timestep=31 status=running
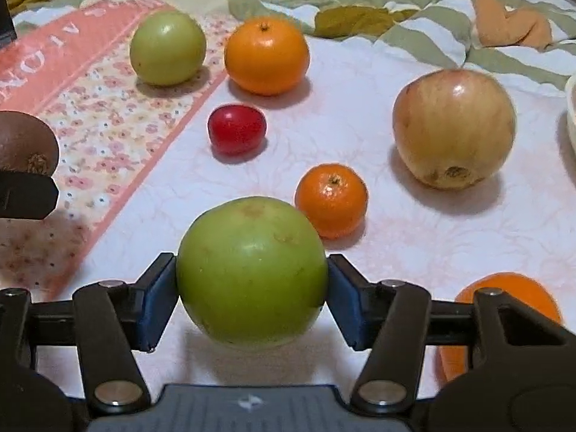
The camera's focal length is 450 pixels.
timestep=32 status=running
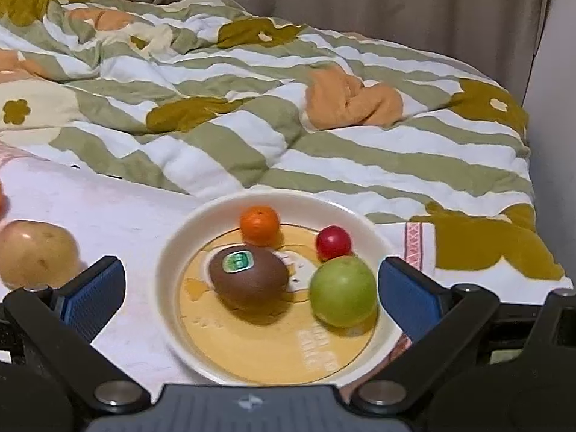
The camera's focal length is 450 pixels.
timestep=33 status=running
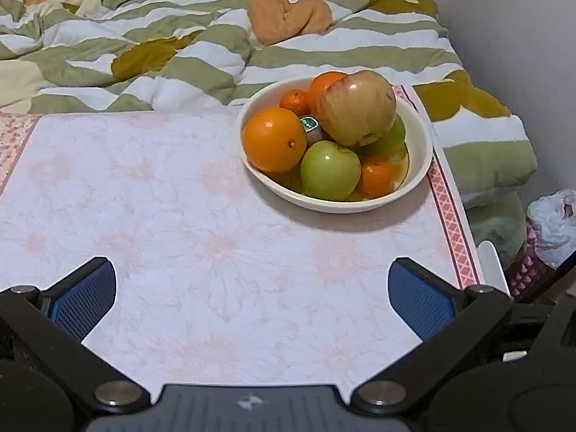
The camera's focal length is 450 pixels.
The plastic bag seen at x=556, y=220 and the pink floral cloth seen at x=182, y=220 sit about 71.3 cm from each other.
